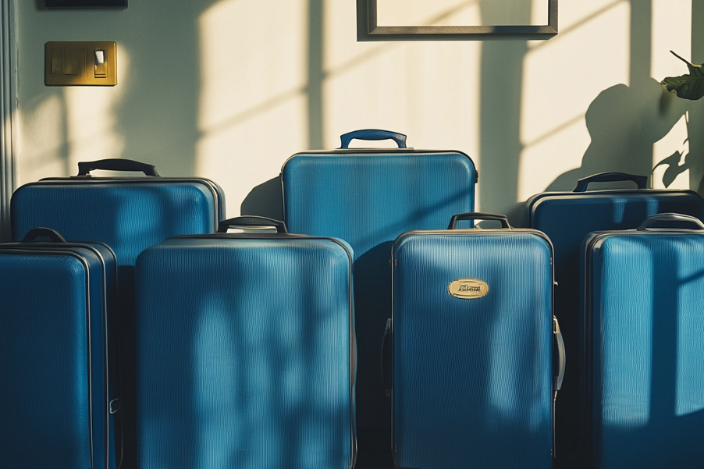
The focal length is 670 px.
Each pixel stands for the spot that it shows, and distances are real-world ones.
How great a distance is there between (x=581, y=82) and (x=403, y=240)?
91 cm

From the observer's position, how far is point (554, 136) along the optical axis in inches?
79.2

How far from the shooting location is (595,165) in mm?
2017

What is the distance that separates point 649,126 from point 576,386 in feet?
2.73

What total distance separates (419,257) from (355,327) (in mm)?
436

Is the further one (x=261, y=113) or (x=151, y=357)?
(x=261, y=113)

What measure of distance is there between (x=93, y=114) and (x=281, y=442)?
1.20 meters

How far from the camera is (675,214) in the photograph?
1524mm

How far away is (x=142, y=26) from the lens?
203 centimetres

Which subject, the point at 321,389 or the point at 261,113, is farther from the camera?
the point at 261,113

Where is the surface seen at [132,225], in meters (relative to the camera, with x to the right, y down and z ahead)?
(-0.57, -0.02, 1.73)

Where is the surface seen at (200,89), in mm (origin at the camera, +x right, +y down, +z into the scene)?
(-463, -443, 2031)

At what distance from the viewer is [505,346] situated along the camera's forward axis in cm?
144

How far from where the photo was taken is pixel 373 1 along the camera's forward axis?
77.7 inches

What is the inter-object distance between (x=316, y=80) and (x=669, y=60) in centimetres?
106

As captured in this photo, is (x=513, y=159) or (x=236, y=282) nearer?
(x=236, y=282)

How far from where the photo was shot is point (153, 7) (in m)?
2.02

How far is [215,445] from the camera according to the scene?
144 centimetres

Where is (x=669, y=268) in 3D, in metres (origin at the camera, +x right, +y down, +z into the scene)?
(0.69, 0.07, 1.45)

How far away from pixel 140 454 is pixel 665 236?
125 cm

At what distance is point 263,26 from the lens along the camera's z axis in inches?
79.6
